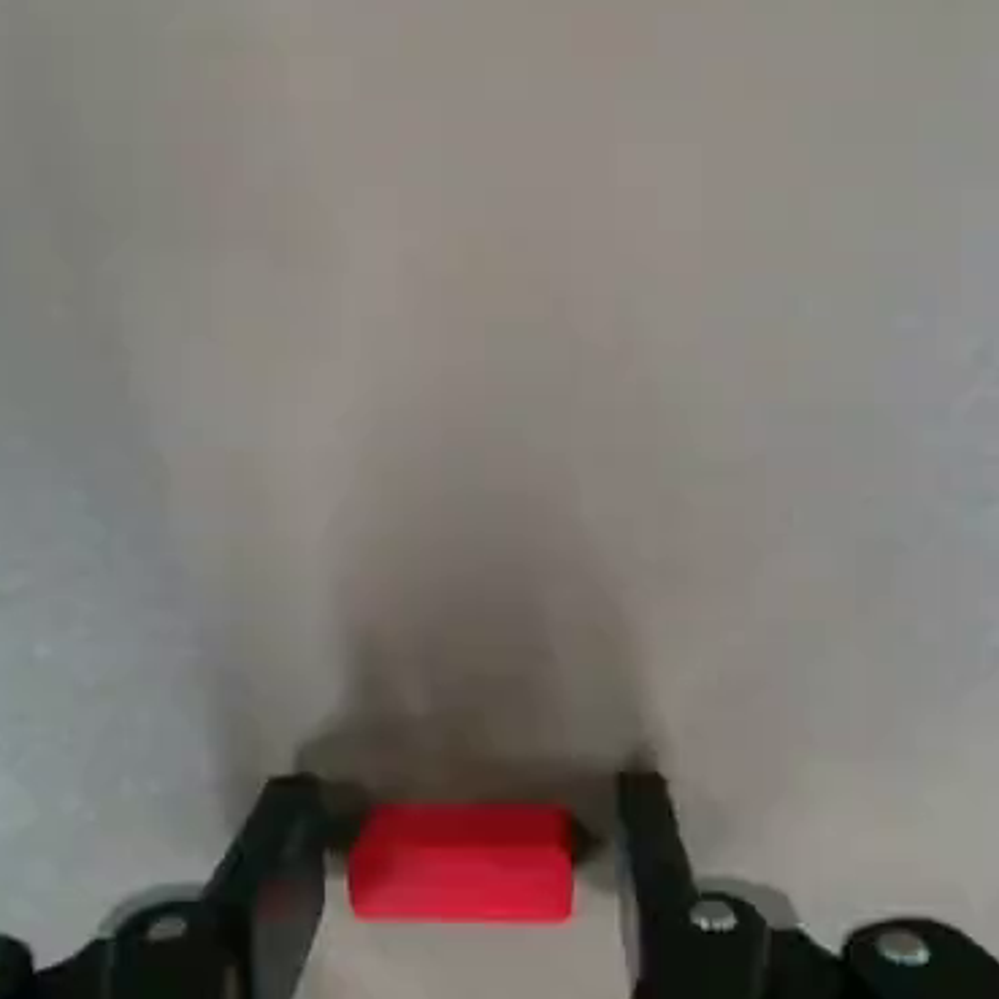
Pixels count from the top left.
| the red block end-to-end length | 3 centimeters. |
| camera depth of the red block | 15 centimeters. |
